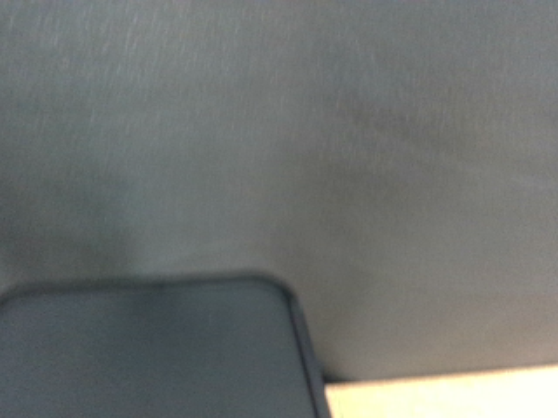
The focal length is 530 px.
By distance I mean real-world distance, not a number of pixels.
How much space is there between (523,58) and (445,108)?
0.138 ft

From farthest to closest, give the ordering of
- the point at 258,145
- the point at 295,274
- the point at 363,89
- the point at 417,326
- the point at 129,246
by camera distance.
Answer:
the point at 417,326, the point at 295,274, the point at 129,246, the point at 258,145, the point at 363,89

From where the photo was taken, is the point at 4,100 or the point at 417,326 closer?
the point at 4,100

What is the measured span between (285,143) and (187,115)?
59mm

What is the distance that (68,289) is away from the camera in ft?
0.659

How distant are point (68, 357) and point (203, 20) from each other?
0.485 feet

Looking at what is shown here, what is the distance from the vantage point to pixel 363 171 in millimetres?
315

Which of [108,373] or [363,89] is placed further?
[363,89]

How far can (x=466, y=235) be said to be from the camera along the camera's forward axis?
1.129 feet

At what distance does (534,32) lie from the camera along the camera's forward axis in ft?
0.767

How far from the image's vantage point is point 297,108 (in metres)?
0.283

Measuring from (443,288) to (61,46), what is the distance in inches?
11.71

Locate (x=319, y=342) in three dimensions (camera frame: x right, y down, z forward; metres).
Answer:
(0.029, 0.119, 0.475)

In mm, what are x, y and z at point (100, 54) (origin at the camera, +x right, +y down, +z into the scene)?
(-81, -67, 233)

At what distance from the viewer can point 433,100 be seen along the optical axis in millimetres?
268

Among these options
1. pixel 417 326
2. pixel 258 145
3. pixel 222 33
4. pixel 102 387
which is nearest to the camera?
pixel 102 387

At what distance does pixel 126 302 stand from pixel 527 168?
22.2cm

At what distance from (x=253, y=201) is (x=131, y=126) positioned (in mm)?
97

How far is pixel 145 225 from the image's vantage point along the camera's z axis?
0.324m

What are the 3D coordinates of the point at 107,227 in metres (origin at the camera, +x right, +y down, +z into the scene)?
(-0.106, 0.011, 0.316)

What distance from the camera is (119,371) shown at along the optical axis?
18.1 cm

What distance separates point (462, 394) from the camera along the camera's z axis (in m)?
0.541

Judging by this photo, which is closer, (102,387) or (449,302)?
(102,387)
